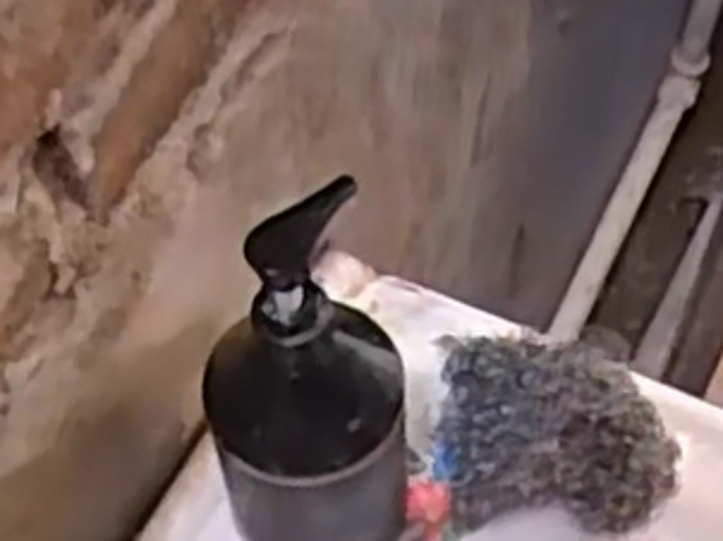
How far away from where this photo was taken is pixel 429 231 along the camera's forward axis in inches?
33.47

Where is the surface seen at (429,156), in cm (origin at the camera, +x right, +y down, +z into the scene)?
(3.7, -6.1, 80.3)

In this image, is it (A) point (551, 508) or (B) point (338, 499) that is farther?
(A) point (551, 508)

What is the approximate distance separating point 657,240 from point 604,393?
3.162 ft

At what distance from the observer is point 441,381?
2.050ft

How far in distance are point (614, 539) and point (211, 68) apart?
0.245 m

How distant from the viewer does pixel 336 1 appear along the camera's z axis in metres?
0.566

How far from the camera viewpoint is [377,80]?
0.648 meters

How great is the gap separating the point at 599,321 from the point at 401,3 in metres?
0.849

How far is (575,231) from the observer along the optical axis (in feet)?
4.353

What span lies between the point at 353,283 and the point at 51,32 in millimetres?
283

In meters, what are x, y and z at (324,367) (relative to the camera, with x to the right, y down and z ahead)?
(-0.012, 0.032, 0.482)

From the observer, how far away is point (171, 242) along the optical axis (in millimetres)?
507

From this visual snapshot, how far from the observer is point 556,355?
58.1 cm

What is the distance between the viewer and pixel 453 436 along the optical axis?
599 mm

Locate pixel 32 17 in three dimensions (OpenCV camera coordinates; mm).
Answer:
(-84, -65, 380)

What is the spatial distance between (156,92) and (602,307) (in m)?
1.044

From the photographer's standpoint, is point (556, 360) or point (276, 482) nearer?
point (276, 482)

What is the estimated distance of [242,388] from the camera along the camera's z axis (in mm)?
512

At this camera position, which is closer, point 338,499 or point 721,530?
point 338,499

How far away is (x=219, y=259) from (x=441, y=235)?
341 millimetres
